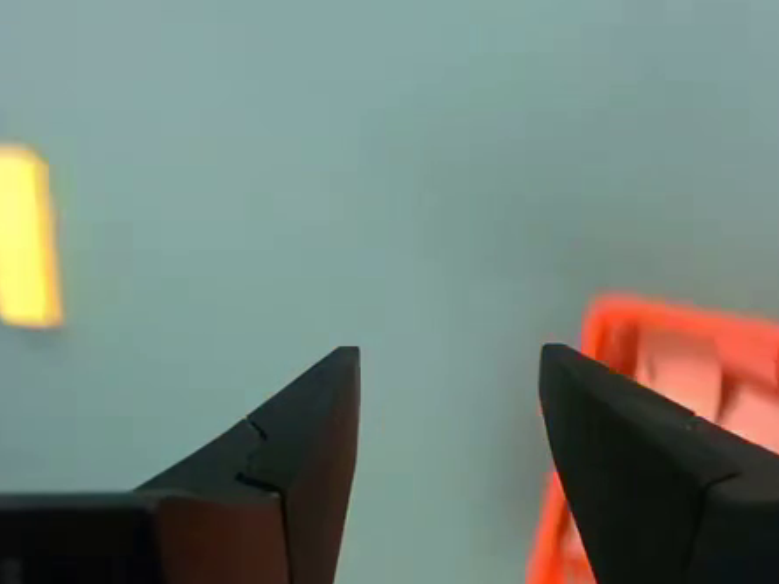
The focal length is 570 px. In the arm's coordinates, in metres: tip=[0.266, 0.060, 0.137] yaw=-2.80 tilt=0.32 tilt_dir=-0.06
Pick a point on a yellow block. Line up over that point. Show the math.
Yellow block: at (6, 166)
Going straight down, the gripper lands at: (534, 245)
Offset right in the picture ≈ -0.268 m
Offset up in the picture ≈ 0.031 m
Picture right, in the arm's axes = (cos(yaw), sin(yaw)) = (cos(-2.80), sin(-2.80)) = (-0.942, -0.335)
Picture up, in the arm's axes = (-sin(yaw), cos(yaw)) = (0.335, -0.942)
Move = offset right × picture right + offset up × picture up = -0.268 × (-0.942, -0.335) + 0.031 × (0.335, -0.942) = (0.263, 0.061) m
Target = tip + move = (0.266, 0.060) + (0.263, 0.061) = (0.529, 0.121) m
Length of the move = √(0.263² + 0.061²) = 0.270 m
Already lined up (within 0.02 m)? 0.270 ≥ 0.02, so no
